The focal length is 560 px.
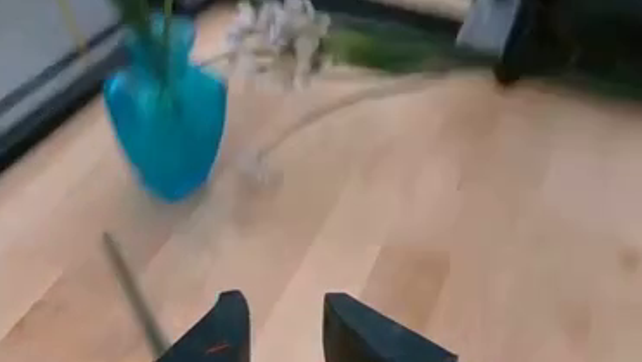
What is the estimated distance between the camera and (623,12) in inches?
12.85

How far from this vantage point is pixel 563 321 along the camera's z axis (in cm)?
39.2

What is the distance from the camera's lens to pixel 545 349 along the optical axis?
373 mm

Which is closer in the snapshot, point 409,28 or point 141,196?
point 141,196

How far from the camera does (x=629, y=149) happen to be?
1.794 ft

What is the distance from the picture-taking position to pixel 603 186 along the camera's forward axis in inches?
19.87

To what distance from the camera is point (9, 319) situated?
33.1 centimetres

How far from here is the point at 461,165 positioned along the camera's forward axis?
505mm

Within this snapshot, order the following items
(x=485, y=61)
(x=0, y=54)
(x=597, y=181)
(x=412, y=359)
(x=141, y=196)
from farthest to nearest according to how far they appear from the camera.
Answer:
1. (x=0, y=54)
2. (x=485, y=61)
3. (x=597, y=181)
4. (x=141, y=196)
5. (x=412, y=359)

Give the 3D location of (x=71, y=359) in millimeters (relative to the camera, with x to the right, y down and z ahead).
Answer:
(-152, 109, 318)

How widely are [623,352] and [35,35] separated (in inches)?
100.14

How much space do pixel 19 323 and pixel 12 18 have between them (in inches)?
101.22

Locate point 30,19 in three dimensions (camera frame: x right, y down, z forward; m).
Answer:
(-1.319, -0.737, 2.440)

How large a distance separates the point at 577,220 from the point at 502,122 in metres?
0.129

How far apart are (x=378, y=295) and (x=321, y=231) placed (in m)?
0.067

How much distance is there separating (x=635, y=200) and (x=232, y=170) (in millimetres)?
328

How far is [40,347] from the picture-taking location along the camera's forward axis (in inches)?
12.62

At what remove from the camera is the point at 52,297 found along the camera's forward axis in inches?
13.75

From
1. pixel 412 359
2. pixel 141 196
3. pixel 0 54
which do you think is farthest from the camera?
pixel 0 54

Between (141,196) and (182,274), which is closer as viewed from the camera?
(182,274)

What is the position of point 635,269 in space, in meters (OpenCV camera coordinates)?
(0.224, 0.065, 0.436)

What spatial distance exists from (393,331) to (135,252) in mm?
335

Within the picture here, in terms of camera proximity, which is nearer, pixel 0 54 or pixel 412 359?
pixel 412 359
